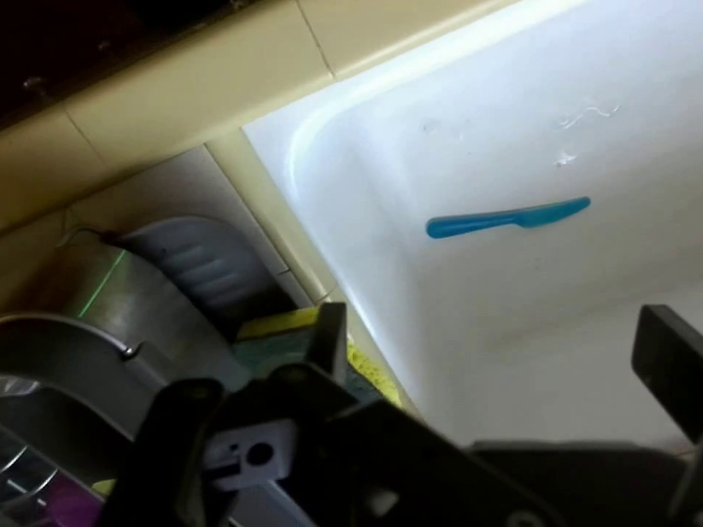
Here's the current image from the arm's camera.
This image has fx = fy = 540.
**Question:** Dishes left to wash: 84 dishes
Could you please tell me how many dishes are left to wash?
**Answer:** 84 dishes

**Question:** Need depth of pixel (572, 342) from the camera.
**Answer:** approx. 64.6cm

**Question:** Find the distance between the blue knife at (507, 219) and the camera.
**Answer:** approx. 55.8cm

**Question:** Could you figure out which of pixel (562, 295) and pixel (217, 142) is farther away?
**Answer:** pixel (562, 295)

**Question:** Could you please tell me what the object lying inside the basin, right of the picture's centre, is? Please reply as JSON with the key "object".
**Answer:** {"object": "knife"}

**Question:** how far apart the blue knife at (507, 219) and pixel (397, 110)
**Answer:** approx. 16.6cm

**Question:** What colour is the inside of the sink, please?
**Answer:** White

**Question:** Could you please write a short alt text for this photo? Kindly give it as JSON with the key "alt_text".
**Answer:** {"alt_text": "View from above, past a black gripper, of a plastic knife lying in a white sink beside a tiled counter."}

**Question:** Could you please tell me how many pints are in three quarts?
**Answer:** 6 pints

